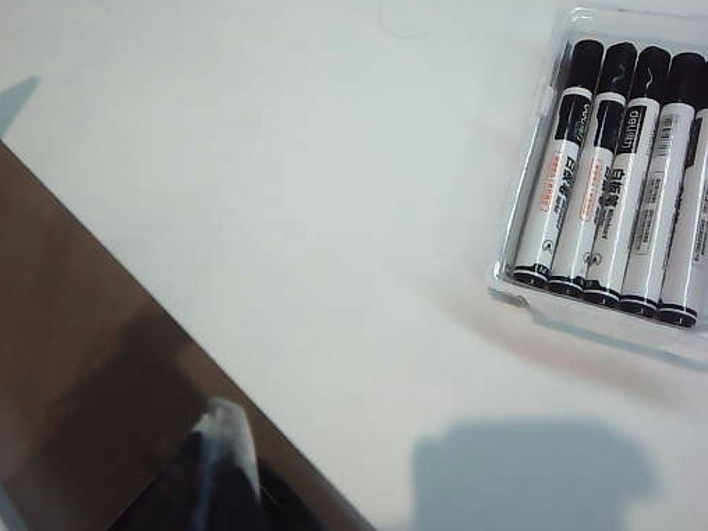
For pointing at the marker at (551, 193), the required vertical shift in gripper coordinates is down.
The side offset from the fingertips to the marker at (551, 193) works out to 145mm right.
